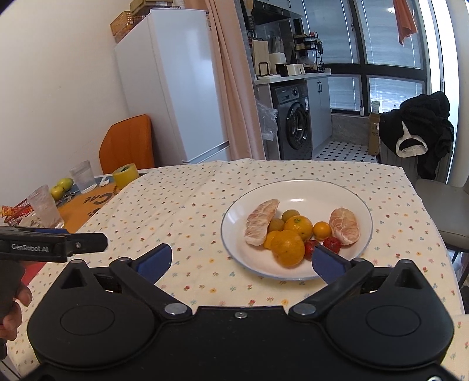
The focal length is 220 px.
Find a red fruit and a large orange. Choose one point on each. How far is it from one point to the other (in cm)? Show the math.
Red fruit: at (333, 242), depth ≈ 24.9 cm
Large orange: at (287, 246), depth ≈ 24.4 cm
Difference in the image plane ≈ 6.0 cm
Depth difference = 24.9 − 24.4 = 0.5 cm
Straight-line distance = √(difference in the image plane² + depth difference²) = √(6.0² + 0.5²) = 6.0 cm
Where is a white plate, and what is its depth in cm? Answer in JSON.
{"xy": [315, 199], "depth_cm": 34.6}
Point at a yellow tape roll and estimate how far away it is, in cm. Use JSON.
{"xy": [124, 175], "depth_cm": 58.2}
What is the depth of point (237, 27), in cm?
104.3
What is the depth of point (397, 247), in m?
0.239
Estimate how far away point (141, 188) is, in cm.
55.0
